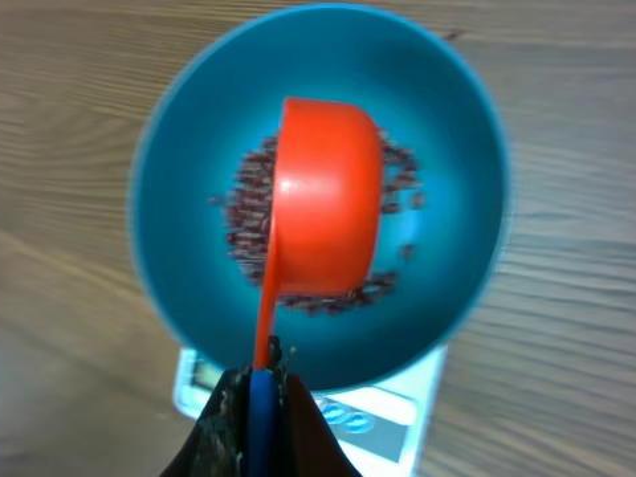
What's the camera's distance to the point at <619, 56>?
0.253 m
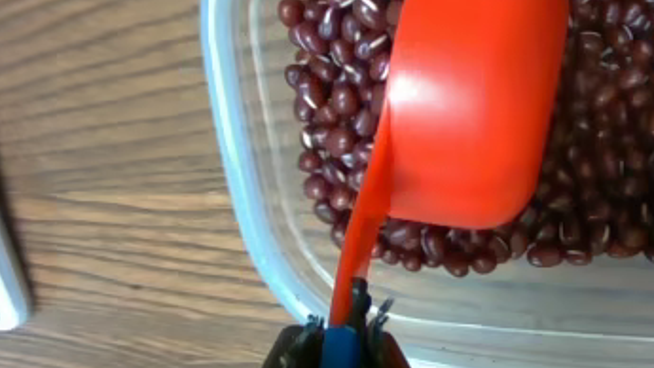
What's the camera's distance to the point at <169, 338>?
0.275 m
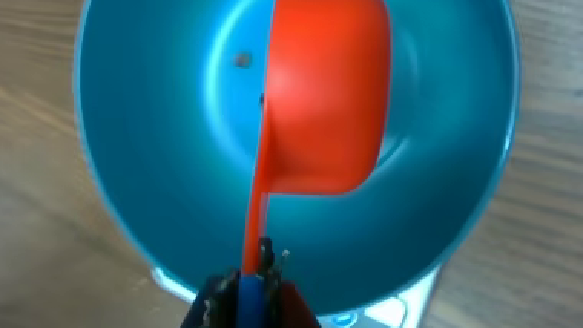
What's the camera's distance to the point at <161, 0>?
0.219 m
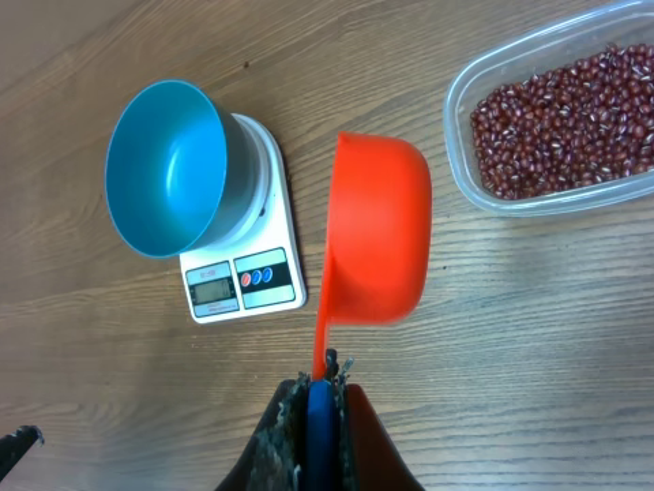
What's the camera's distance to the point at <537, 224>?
0.349 m
